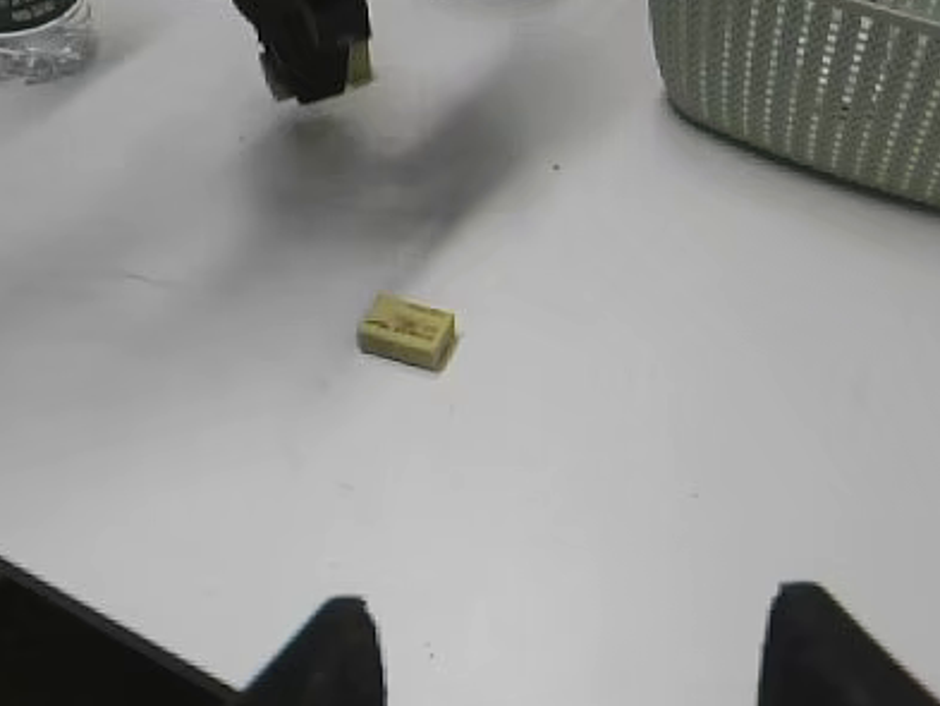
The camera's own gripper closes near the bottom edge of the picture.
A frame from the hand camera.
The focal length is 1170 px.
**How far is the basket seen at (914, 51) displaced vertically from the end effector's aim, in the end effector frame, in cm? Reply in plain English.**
In the gripper's own frame, the basket's up/down displacement from the approach line is 2.2 cm up.

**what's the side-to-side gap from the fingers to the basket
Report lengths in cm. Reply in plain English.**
Compared with the fingertips, the basket sits off to the side by 13.3 cm to the right.

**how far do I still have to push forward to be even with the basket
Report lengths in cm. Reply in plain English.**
The gripper's remaining advance to be level with the basket is 35.7 cm.

